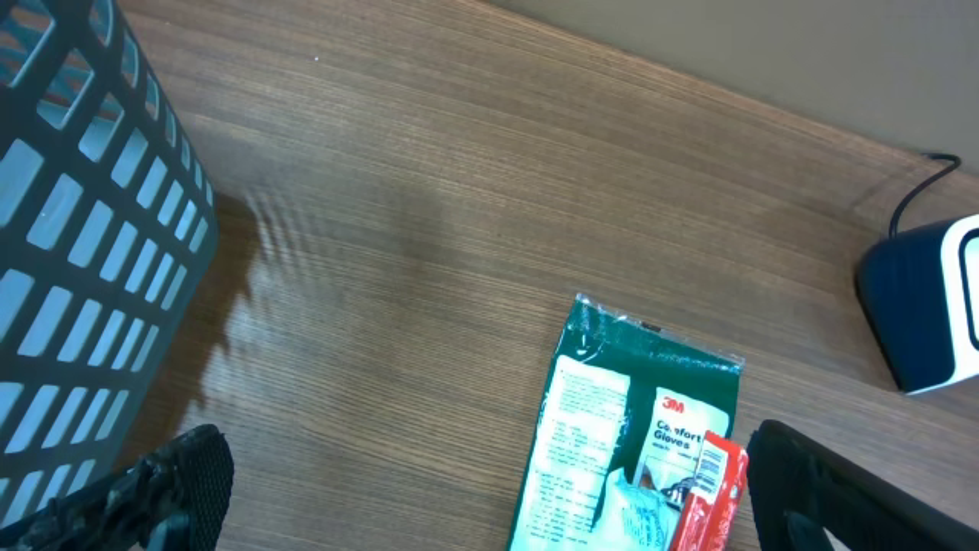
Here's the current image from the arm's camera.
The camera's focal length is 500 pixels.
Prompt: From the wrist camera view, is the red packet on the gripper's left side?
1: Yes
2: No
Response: 2

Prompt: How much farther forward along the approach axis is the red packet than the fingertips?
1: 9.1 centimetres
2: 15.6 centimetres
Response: 2

